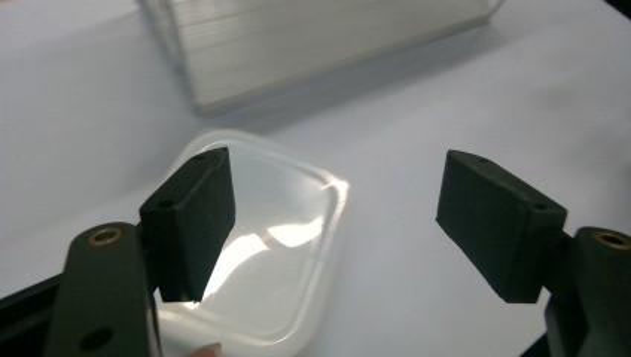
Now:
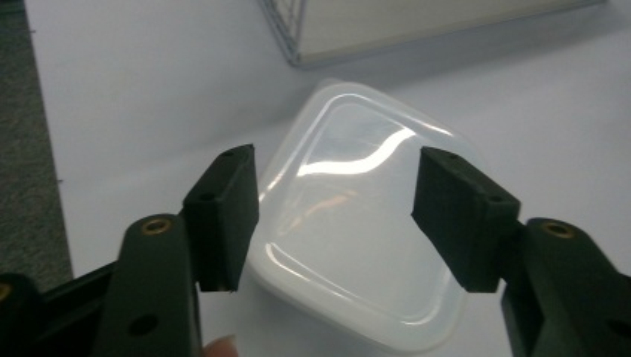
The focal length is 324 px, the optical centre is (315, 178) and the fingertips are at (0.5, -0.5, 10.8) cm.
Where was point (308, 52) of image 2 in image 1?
[207, 102]
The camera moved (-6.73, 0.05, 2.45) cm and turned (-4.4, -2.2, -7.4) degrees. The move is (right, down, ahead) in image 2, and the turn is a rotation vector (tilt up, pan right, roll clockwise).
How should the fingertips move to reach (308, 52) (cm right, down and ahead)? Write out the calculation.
Match in image 1: (207, 102)
Lens distortion: small
Without the rotation = (207, 102) rotated by (4.4, 2.2, 7.4) degrees = (231, 64)
Parallax in x = 231 - 308 = -77 px
Pixels from centre = 231 - 315 = -84 px
Depth = (focal length * move right - pixels from centre * move ahead) / parallax = (324 * (-6.73) - (-84) * 2.45) / (-77) = (-2180.52 - (-205.8)) / (-77) = -1974.72 / (-77) = 25.6 cm
Right of the camera = (x - centre x) * depth / focal length = (308 - 315) * 25.6 / 324 = -0.6 cm
Down from the camera = (y - centre y) * depth / focal length = (52 - 178) * 25.6 / 324 = -10.0 cm
From the fingertips = (right, down, depth) - fingertips = (-0.6, -10.0, 25.6) - (0.5, -0.5, 10.8) = (-1.1, -9.5, 14.8) cm
If I closed now, would that point be between the fingertips? no
